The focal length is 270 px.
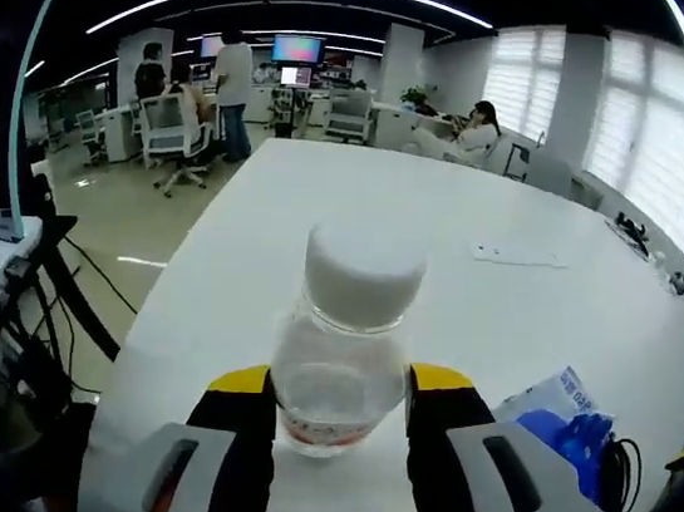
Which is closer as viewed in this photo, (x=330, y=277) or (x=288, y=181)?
(x=330, y=277)

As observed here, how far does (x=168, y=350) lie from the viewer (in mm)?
201

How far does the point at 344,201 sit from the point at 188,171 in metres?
2.307

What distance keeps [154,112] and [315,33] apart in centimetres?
473.0

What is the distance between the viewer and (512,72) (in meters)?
2.666

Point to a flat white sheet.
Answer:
(517,254)

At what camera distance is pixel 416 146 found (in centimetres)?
233.9

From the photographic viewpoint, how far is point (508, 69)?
8.973ft

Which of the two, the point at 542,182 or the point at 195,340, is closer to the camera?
the point at 195,340

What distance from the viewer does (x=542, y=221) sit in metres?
0.610

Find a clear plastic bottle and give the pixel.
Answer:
(338, 353)

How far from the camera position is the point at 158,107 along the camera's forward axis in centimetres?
153.2

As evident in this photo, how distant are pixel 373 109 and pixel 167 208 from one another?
7.689 ft

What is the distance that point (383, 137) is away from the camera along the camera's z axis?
2786mm

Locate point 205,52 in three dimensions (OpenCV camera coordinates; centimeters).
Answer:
(-162.9, -241.4, 214.0)

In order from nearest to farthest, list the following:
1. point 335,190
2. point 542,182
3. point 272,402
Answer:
point 272,402, point 335,190, point 542,182

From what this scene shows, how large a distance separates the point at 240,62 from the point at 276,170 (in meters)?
2.407

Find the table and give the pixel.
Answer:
(306,190)

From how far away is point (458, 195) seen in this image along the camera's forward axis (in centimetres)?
62.3

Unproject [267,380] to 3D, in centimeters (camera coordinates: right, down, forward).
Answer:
(-2.8, 4.8, 9.2)

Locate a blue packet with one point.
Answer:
(564,422)
